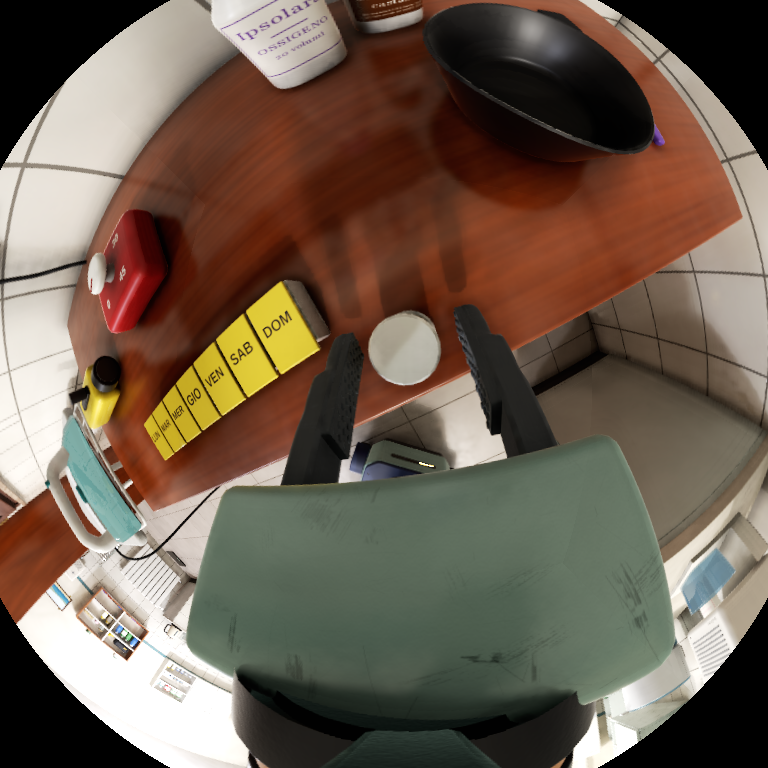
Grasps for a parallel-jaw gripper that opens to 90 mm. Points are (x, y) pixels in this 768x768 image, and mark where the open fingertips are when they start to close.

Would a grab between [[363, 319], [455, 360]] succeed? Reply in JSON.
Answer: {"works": true}

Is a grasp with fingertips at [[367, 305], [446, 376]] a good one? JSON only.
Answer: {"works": true}

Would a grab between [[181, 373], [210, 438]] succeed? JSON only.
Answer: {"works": true}

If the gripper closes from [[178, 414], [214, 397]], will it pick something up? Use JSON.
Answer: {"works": false, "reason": "too_narrow"}

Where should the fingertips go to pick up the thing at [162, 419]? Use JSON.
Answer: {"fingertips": [[193, 354], [235, 426]]}

